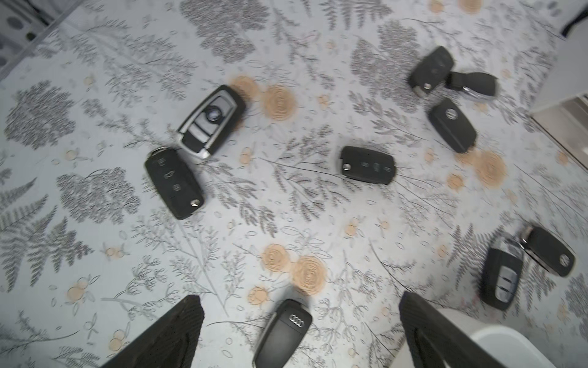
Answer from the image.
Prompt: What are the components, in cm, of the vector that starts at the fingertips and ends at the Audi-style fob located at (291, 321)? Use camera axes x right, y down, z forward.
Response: [-0.6, 7.0, 10.1]

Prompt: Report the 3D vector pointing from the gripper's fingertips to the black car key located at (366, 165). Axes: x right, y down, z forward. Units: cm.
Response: [7.5, -7.1, 13.1]

